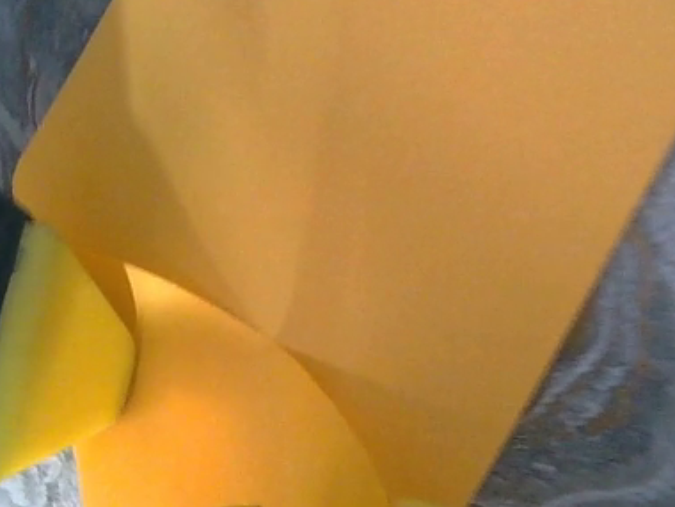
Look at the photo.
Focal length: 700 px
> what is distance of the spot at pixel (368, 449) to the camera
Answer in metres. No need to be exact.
Approximately 0.11 m
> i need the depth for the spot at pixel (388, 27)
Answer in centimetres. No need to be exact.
Approximately 12 cm
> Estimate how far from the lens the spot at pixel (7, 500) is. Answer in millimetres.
Approximately 126 mm
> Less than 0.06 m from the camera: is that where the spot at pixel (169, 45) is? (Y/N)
N
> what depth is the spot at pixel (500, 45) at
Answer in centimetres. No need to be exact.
Approximately 11 cm
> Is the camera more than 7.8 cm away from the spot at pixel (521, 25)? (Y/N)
Y
